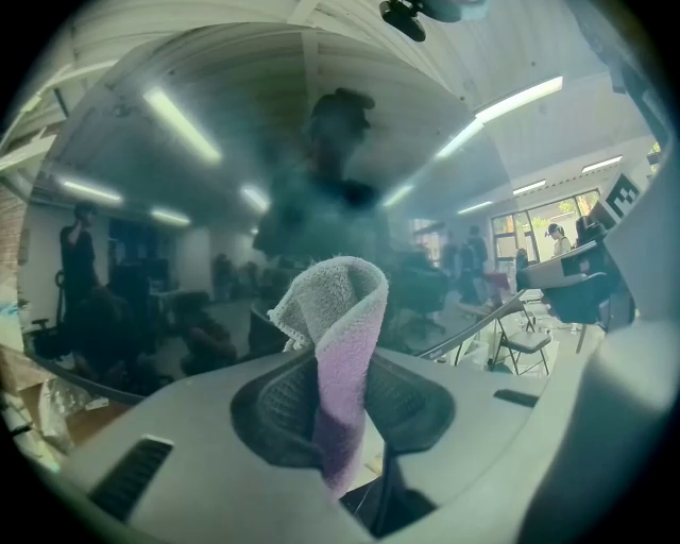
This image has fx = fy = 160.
Distance of the spot at 340,344 from camera < 1 in?
no
Work out how far the spot at 337,353 is from the camera's viewpoint.
3.3 in
